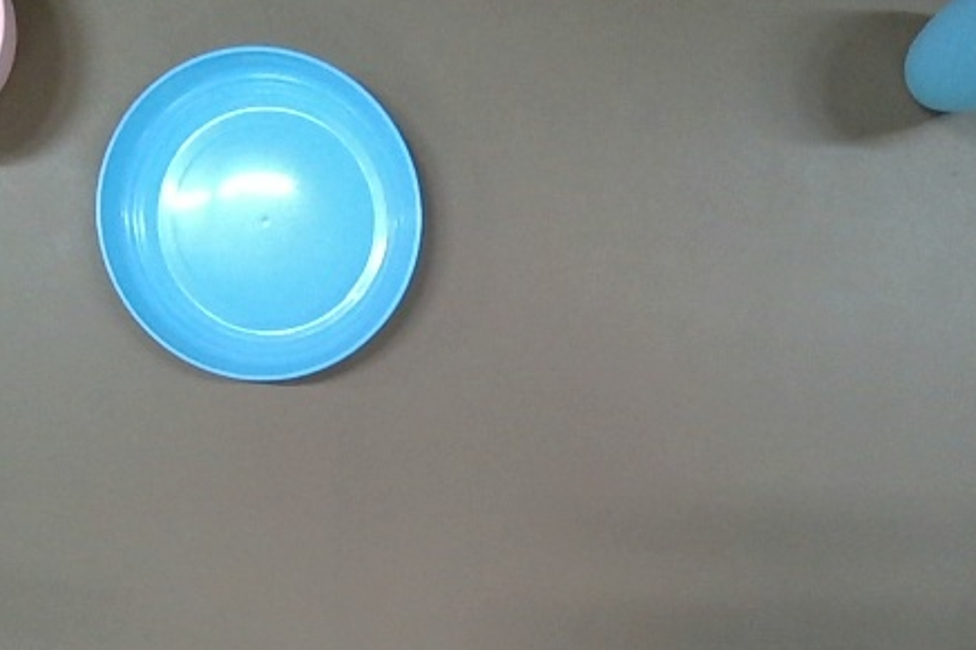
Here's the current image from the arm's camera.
Question: Judging by the image, how wide do you think the blue plate located at (260, 195) is?
Answer: 0.198 m.

